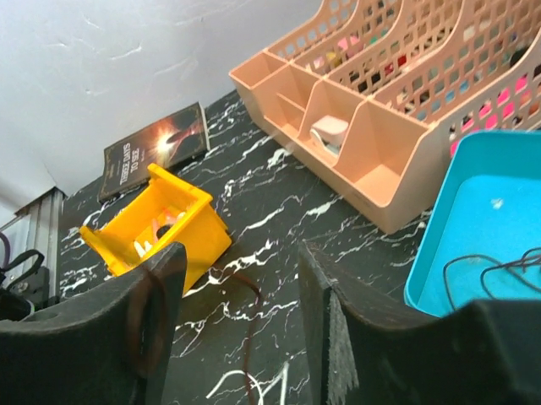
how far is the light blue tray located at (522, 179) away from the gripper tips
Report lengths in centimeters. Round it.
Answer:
~31 centimeters
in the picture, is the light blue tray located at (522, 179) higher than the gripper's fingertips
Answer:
yes
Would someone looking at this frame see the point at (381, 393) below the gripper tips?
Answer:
yes
